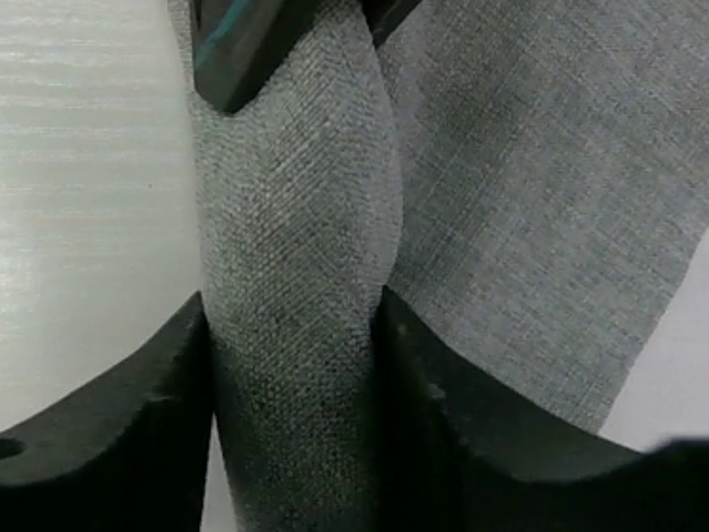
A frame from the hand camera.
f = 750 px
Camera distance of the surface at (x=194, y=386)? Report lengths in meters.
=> 0.119 meters
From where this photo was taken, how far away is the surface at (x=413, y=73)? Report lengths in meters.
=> 0.161 meters
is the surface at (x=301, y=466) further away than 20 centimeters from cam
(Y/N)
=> N
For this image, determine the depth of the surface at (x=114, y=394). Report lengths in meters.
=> 0.097 meters
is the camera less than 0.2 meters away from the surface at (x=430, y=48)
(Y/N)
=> Y
